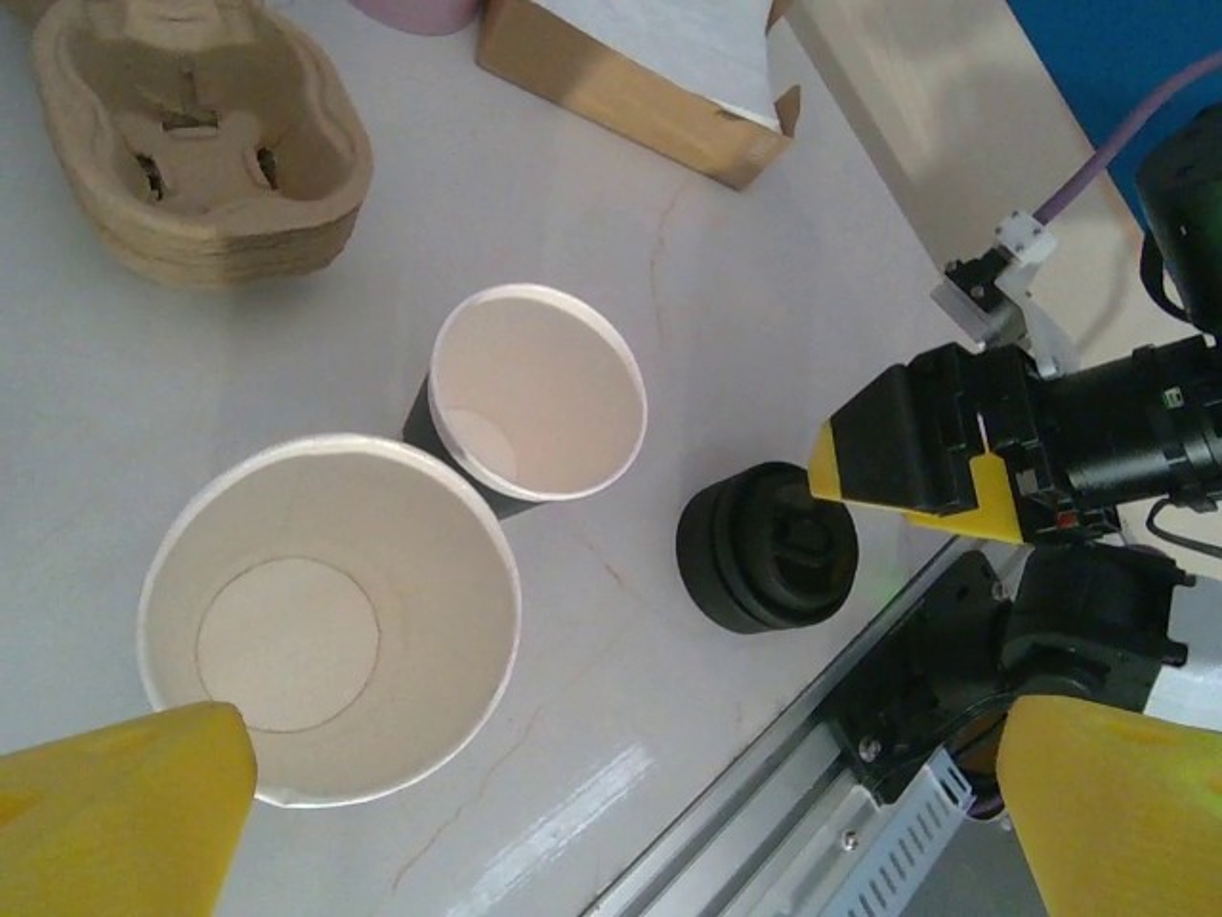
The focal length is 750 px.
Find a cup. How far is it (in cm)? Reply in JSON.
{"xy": [531, 405], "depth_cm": 30.3}
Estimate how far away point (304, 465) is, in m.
0.19
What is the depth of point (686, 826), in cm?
37.4
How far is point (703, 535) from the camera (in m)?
0.40
